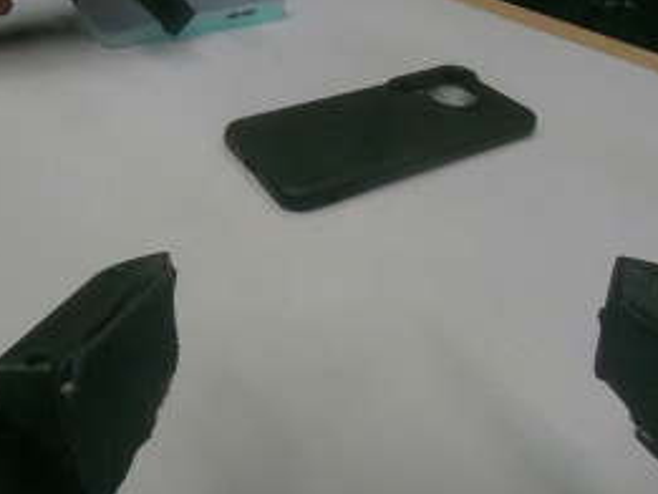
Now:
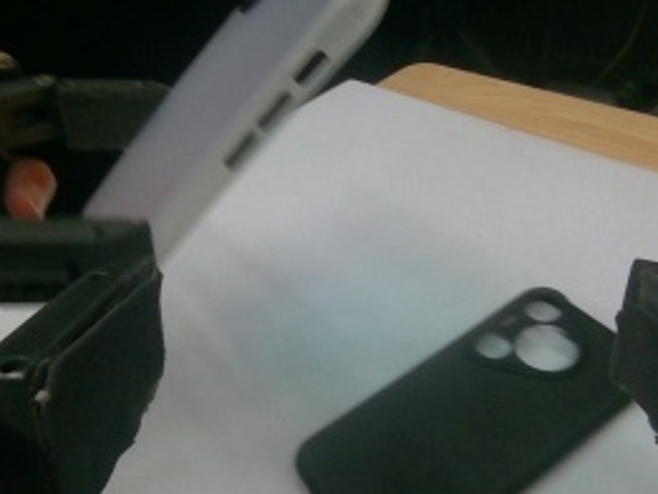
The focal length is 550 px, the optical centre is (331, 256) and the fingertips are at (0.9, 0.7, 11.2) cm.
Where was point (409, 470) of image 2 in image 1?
[327, 142]
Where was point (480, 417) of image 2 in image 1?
[391, 121]
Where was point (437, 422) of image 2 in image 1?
[355, 121]
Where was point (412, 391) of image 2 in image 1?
[337, 104]
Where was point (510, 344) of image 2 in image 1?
[424, 90]
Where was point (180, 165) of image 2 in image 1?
out of view
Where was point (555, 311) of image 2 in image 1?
[464, 79]
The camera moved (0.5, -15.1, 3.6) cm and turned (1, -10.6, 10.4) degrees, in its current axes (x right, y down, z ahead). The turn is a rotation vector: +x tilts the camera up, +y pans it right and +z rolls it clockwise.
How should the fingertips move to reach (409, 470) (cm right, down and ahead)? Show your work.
In image 1: (327, 142)
Lens distortion: small
With the camera's turn undone = (327, 142) rotated by (-1, 10.6, -10.4) degrees = (409, 144)
Parallax in y = 144 - 470 = -326 px
Pixels from centre = 144 - 256 = -112 px
Depth = (focal length · move down - pixels from centre · move ahead) / parallax = (550 · (-15.1) - (-112) · 3.6) / (-326) = (-8305 - (-403.2)) / (-326) = -7901.8 / (-326) = 24.2 cm
Right of the camera = (x - centre x) · depth / focal length = (409 - 331) · 24.2 / 550 = 3.4 cm
Down from the camera = (y - centre y) · depth / focal length = (470 - 256) · 24.2 / 550 = 9.4 cm
Offset = (right, down, depth) - fingertips = (3.4, 9.4, 24.2) - (0.9, 0.7, 11.2) = (2.5, 8.7, 13.0) cm
Is that point where the fingertips would close? no
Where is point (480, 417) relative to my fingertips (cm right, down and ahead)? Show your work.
In image 1: (391, 121)
Lens distortion: small
With the camera's turn undone = (391, 121) rotated by (-1, 10.6, -10.4) degrees = (470, 108)
Parallax in y = 108 - 417 = -309 px
Pixels from centre = 108 - 256 = -148 px
Depth = (focal length · move down - pixels from centre · move ahead) / parallax = (550 · (-15.1) - (-148) · 3.6) / (-309) = (-8305 - (-532.8)) / (-309) = -7772.2 / (-309) = 25.2 cm
Right of the camera = (x - centre x) · depth / focal length = (480 - 331) · 25.2 / 550 = 6.8 cm
Down from the camera = (y - centre y) · depth / focal length = (417 - 256) · 25.2 / 550 = 7.4 cm
Offset = (right, down, depth) - fingertips = (6.8, 7.4, 25.2) - (0.9, 0.7, 11.2) = (5.9, 6.7, 14.0) cm
Is that point where the fingertips would close? no
